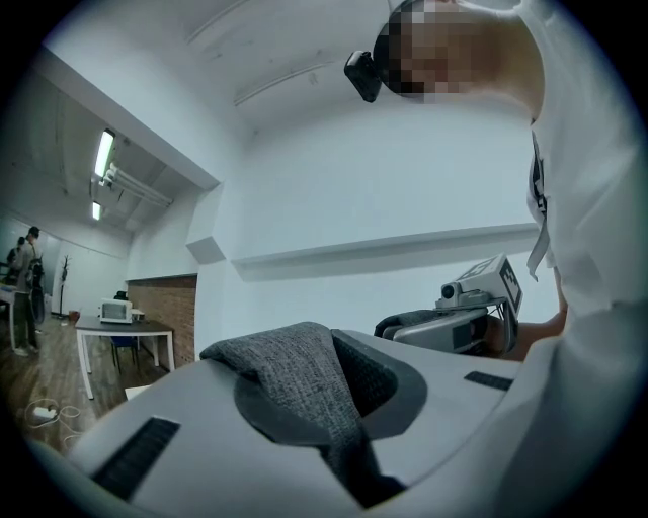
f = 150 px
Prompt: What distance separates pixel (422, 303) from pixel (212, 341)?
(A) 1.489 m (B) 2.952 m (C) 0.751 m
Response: A

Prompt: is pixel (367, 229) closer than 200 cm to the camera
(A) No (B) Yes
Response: B

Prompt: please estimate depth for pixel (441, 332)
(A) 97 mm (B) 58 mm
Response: A

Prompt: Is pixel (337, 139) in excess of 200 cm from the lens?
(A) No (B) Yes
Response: A

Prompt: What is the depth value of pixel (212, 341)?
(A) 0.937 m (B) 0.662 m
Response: A

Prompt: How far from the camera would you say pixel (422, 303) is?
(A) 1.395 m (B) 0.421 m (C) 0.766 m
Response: C

